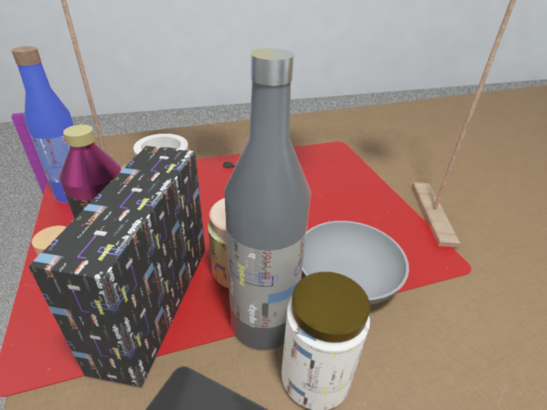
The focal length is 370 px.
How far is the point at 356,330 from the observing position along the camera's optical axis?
0.945ft

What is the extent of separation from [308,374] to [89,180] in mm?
316

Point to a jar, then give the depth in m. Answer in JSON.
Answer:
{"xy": [323, 339], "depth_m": 0.289}

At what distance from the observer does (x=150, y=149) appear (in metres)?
0.43

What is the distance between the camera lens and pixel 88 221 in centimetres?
32.2

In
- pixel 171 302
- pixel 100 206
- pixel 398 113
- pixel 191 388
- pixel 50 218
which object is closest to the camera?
pixel 100 206

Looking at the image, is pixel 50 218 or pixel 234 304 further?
pixel 50 218

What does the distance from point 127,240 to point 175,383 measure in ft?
0.53

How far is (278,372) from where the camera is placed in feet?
1.27

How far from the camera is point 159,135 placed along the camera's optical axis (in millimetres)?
753

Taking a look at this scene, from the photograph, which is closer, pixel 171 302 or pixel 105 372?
pixel 105 372

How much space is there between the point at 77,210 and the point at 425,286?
451 mm

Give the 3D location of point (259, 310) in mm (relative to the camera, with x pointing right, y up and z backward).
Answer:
(-14, -104, -364)

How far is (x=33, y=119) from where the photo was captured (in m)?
0.52

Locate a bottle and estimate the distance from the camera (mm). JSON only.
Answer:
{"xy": [44, 117], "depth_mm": 518}

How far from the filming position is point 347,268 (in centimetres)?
50.2

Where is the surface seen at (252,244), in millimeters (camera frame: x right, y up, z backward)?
(-18, -34, -314)

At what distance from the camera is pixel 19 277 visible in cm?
160.9

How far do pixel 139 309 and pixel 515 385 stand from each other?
0.39m

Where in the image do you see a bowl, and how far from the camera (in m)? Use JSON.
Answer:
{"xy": [357, 257], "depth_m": 0.519}
